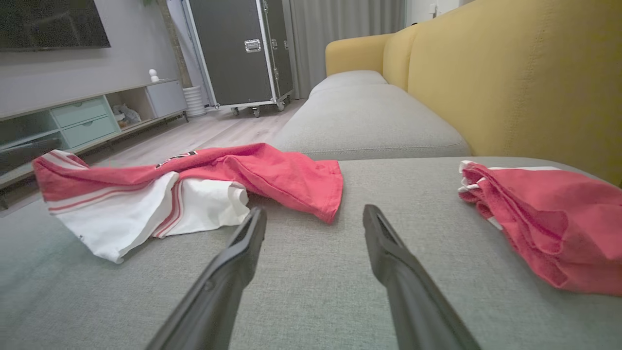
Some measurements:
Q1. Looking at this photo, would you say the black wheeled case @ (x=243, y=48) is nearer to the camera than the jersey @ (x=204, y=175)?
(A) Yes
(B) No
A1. B

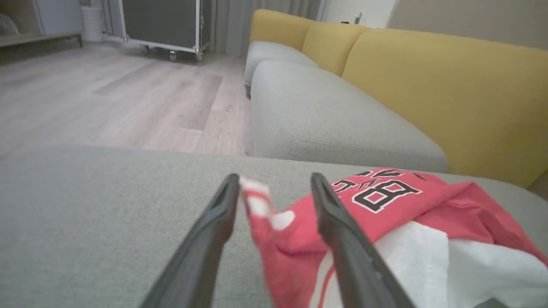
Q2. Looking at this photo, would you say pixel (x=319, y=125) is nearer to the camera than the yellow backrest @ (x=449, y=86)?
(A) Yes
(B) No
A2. A

